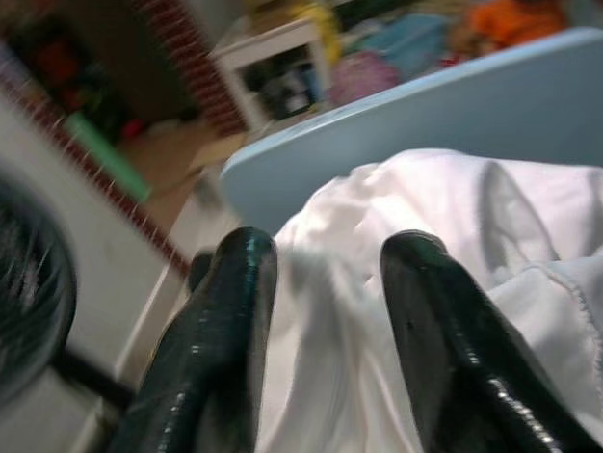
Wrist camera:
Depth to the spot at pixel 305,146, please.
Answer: About 377 mm
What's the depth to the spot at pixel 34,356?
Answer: About 367 mm
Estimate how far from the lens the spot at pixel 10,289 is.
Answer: About 362 mm
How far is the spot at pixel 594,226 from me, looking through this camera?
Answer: About 224 mm
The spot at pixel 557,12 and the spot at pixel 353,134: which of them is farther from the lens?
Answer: The spot at pixel 557,12
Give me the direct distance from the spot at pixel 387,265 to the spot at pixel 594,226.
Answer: About 195 mm
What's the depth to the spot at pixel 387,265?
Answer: About 98 mm
